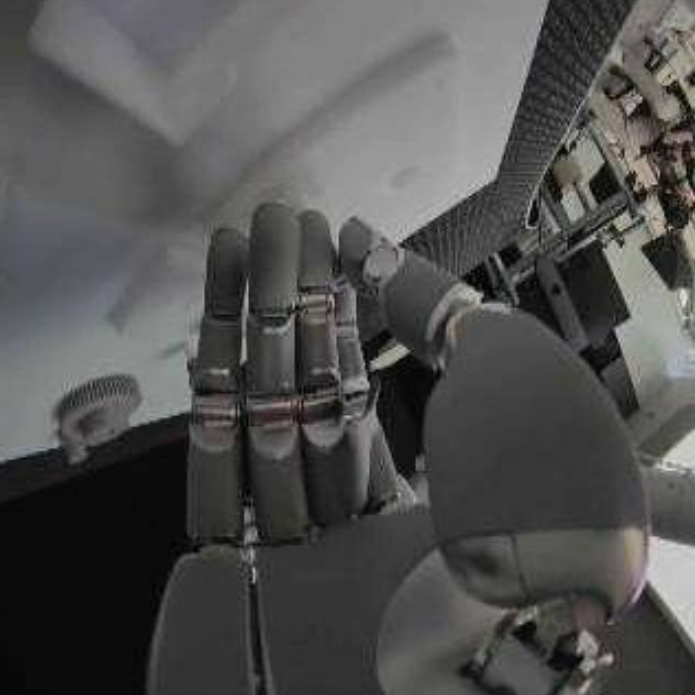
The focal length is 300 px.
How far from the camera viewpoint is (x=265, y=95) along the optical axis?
76 millimetres

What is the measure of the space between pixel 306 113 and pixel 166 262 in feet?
0.255

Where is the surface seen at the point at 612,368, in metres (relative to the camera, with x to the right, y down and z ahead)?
(3.175, 0.236, 2.593)

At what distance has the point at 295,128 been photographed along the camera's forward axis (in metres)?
0.093

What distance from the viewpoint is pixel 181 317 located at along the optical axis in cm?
15.9

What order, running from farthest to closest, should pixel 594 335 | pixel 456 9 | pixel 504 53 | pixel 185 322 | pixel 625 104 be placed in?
pixel 625 104 → pixel 594 335 → pixel 185 322 → pixel 504 53 → pixel 456 9

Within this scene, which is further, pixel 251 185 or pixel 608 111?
pixel 608 111

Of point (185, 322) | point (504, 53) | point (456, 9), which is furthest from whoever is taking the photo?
point (185, 322)

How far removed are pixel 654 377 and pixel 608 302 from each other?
9.085 feet

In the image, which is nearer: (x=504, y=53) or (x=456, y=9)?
(x=456, y=9)

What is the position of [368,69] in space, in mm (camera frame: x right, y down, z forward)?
(4, -75, 82)

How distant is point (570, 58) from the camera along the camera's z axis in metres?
0.107

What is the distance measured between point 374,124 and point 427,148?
0.152 feet

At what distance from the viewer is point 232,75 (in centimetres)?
6.6

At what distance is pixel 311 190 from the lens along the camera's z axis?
0.124 meters

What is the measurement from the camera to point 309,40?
0.216 ft

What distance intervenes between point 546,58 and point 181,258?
0.674ft

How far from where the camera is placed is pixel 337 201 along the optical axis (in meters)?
0.142

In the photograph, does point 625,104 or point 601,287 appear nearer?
point 601,287

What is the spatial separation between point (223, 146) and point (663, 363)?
400.1 centimetres

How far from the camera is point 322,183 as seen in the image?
0.407 ft

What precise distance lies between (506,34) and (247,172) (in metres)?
0.116

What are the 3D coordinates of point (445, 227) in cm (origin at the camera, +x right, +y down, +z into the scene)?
(10.0, -10.1, 28.4)
